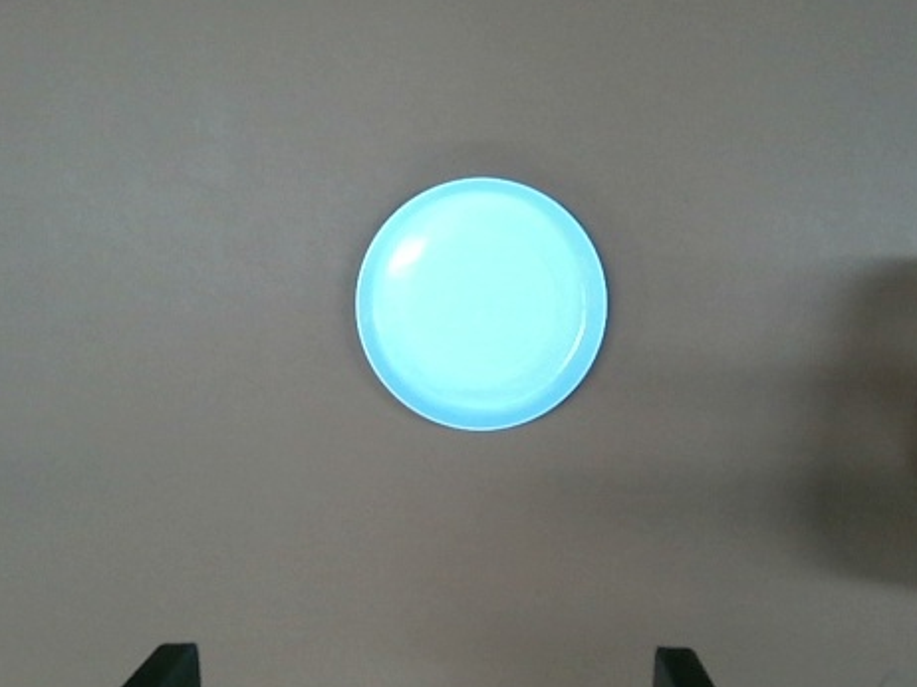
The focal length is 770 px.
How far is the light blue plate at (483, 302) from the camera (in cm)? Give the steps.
Actual size ≈ 18.5 cm
Edges: (481, 179), (481, 429)
Size in pixels = 429 - 179 = 250 px
Distance = focal length × actual size / size in pixels = 770 × 18.5 / 250 = 57.0 cm
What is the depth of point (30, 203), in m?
0.579
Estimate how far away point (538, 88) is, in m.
0.565
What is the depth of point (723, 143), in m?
0.570
